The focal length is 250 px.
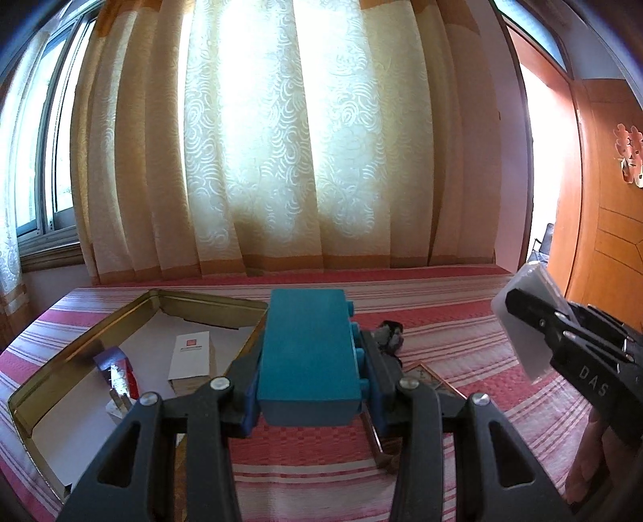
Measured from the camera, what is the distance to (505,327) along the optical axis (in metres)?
0.140

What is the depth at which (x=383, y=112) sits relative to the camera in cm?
43.7

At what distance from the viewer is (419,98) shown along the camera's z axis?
15.18 inches

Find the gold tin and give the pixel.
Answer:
(72, 353)

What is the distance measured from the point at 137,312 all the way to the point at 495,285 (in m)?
0.668

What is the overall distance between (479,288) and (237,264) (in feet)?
1.657

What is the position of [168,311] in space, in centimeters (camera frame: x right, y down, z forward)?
(-21.5, 5.4, 31.3)

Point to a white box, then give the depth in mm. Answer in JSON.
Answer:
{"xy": [190, 355], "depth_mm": 208}

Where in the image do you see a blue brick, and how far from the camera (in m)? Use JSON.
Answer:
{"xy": [308, 349], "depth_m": 0.095}

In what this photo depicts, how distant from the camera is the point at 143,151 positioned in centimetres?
34.8

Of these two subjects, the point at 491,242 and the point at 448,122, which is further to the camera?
the point at 491,242

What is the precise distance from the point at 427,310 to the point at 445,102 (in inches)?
17.49

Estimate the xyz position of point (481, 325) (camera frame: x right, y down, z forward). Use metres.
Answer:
(0.253, 0.077, 0.304)

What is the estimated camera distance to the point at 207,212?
1.353 ft

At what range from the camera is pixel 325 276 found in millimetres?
488

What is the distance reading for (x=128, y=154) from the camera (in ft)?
1.101

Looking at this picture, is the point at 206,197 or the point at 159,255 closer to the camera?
the point at 206,197

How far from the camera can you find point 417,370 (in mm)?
211

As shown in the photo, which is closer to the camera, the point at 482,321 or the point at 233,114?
the point at 482,321

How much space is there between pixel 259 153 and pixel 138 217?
0.276 meters
